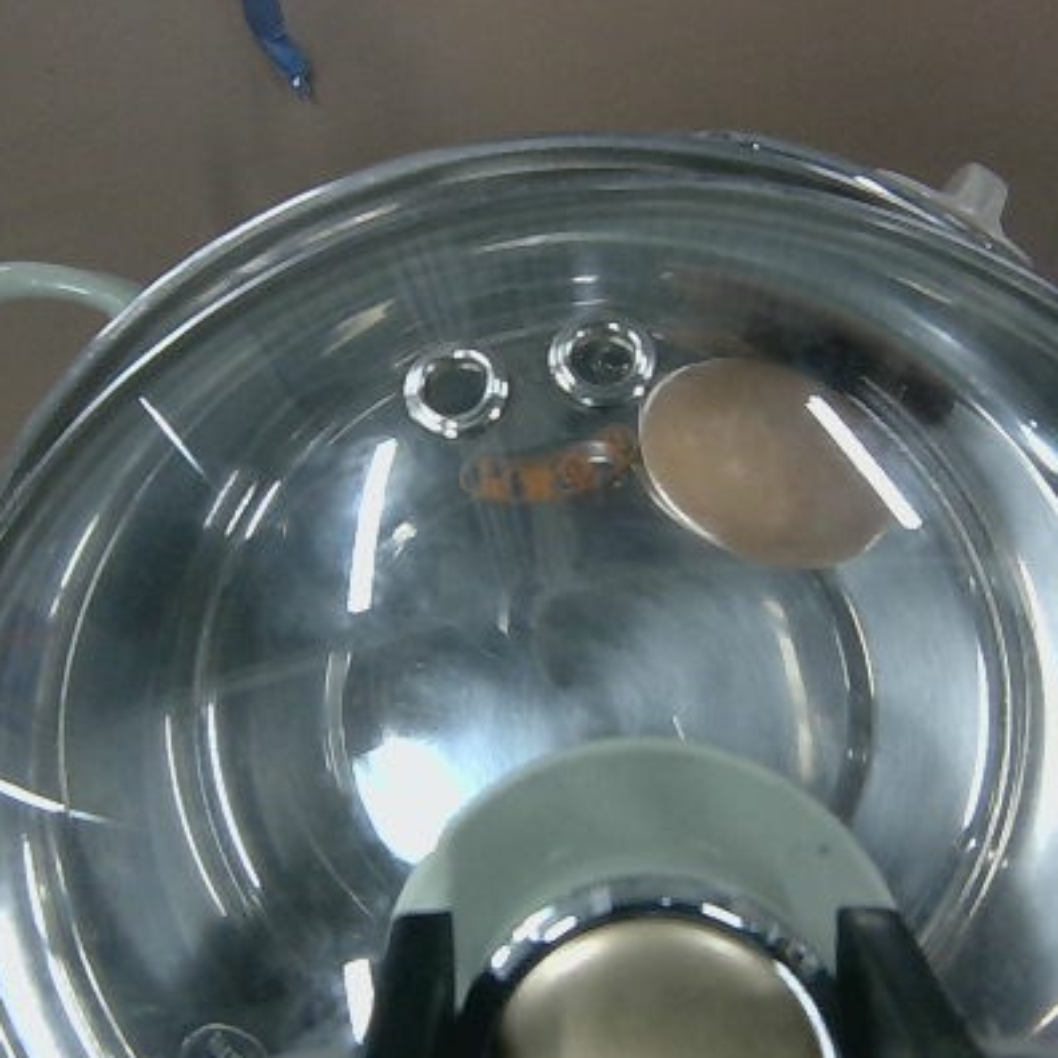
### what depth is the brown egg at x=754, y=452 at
26.6 cm

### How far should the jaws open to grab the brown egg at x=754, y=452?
4.7 cm

